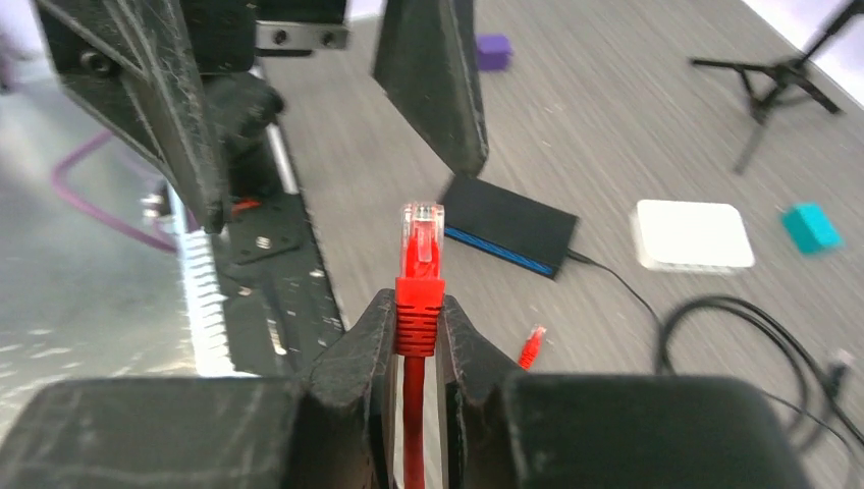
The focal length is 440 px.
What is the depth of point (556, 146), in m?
0.522
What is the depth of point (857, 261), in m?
0.458
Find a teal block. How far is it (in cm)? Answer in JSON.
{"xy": [814, 234], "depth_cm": 44.3}
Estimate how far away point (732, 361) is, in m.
0.407
